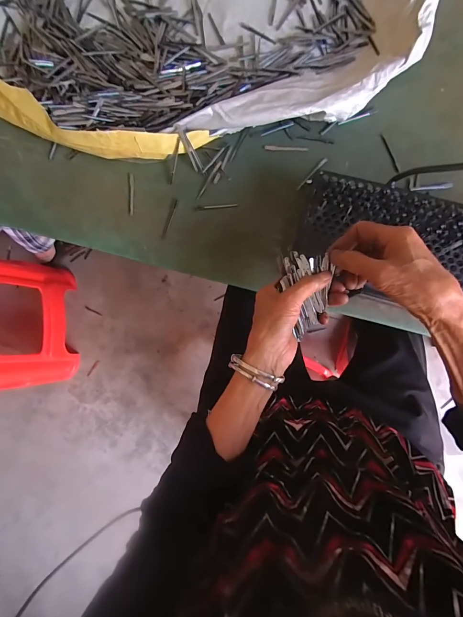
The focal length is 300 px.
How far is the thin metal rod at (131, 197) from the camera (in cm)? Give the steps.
Endpoints: (131, 173), (131, 215)
Physical span: about 6.5 cm
Span in the image = 215 - 173 = 42 px
Depth = focal length * physical span / span in the image = 300 * 6.5 / 42 = 46.4 cm
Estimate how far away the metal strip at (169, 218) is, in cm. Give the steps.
Endpoints: (176, 198), (162, 238)
Physical span: about 6.6 cm
Span in the image = sqrt((176 - 162)^2 + (238 - 198)^2) = 42 px
Depth = focal length * physical span / span in the image = 300 * 6.6 / 42 = 47.1 cm
